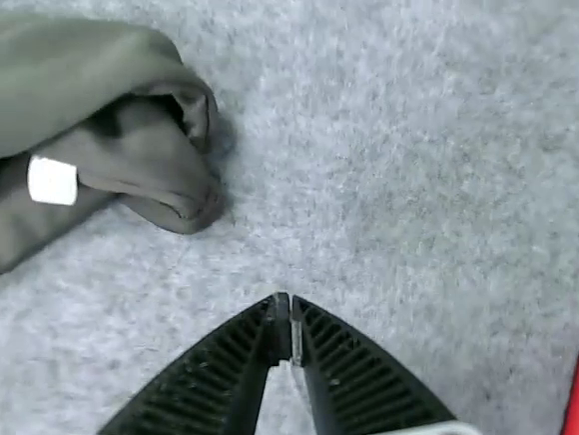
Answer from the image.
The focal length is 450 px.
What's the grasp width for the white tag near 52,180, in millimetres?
16 mm

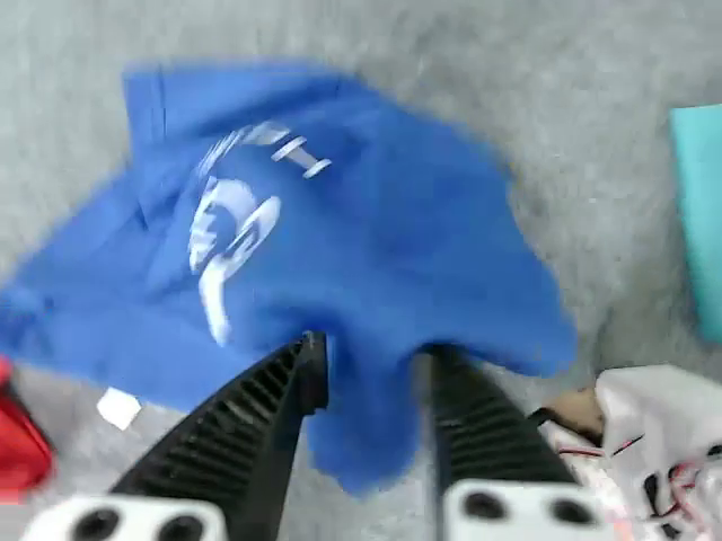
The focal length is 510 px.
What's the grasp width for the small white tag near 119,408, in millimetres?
21 mm

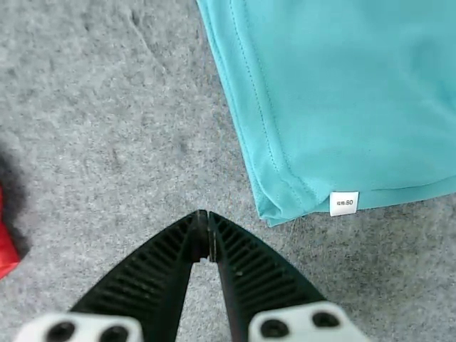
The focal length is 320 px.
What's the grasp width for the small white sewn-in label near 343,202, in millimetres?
17 mm

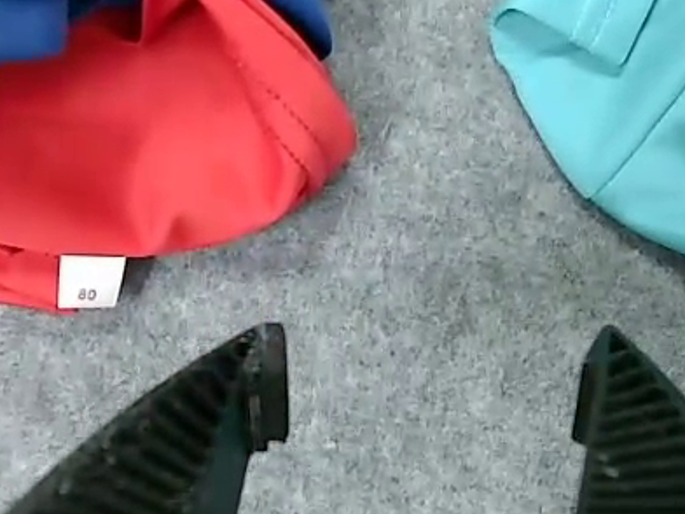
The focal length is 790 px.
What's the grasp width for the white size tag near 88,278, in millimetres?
15 mm

